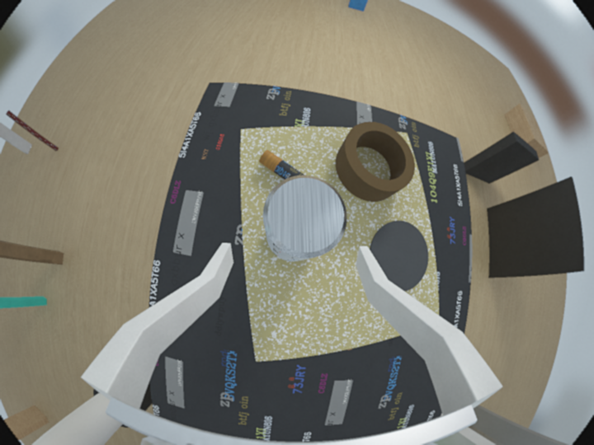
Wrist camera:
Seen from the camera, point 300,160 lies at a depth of 30.6 centimeters.
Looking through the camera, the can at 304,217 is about 16.4 centimeters away.
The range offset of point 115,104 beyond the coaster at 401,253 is 89.3 centimeters.
